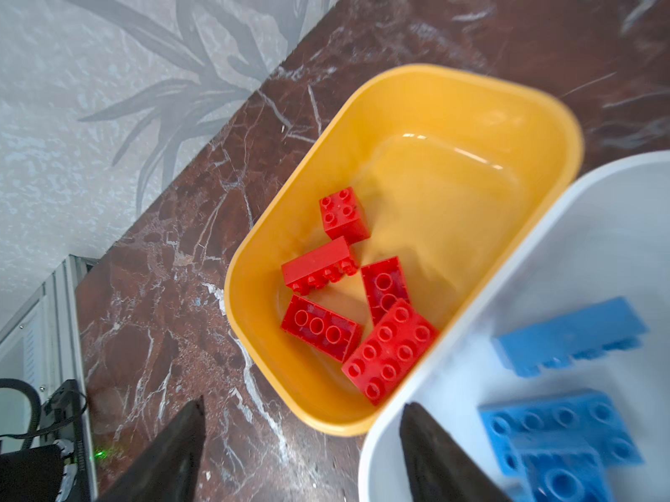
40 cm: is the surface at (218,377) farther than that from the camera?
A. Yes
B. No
B
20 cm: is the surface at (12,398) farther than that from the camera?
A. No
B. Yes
B
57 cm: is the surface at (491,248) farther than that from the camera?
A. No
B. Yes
A
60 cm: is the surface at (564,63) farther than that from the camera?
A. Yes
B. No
B
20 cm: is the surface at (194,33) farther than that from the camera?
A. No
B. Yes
B
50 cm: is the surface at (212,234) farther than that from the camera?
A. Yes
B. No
B
